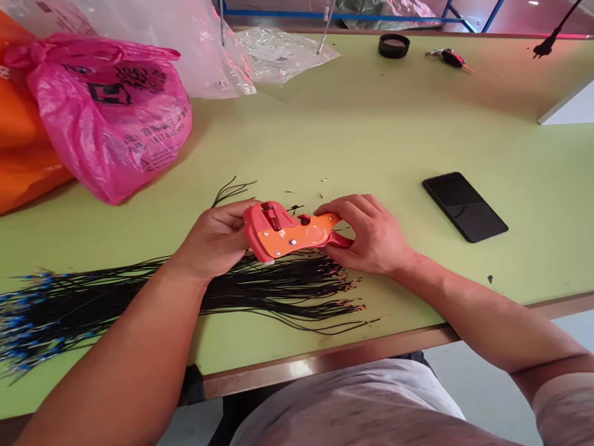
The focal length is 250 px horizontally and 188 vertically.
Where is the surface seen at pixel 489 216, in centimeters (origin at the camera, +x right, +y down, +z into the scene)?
(31.5, -1.6, 35.6)

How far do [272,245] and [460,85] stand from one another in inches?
27.46

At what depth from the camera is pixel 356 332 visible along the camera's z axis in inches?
12.17

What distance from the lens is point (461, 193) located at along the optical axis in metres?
0.379

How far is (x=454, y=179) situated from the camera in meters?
0.394

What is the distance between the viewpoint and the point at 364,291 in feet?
1.075

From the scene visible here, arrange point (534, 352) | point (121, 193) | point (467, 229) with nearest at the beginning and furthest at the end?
point (534, 352)
point (467, 229)
point (121, 193)

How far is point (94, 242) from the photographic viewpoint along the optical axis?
0.580 m

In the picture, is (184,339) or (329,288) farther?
(329,288)

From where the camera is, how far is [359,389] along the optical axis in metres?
0.330

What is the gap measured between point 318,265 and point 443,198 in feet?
0.831

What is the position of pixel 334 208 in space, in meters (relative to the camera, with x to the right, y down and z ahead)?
(0.042, -0.022, 0.283)

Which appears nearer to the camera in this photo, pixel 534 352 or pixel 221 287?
pixel 534 352

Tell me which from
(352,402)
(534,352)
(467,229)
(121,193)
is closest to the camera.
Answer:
(534,352)

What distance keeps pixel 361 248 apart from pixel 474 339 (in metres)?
0.192

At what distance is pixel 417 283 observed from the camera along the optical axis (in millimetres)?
265

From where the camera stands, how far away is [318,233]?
269mm

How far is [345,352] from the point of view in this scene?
11.88 inches

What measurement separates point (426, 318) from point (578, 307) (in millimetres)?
239

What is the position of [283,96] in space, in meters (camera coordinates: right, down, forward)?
(-0.023, -0.340, 0.544)

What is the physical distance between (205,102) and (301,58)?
0.263 metres

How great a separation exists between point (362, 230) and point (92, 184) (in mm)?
361

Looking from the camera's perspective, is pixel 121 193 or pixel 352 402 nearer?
pixel 352 402
